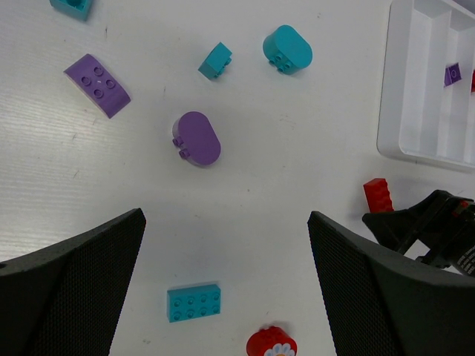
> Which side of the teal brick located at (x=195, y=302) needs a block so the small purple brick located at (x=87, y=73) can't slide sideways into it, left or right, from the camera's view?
left
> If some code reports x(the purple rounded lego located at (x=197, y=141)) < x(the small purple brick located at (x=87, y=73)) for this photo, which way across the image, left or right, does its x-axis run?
left
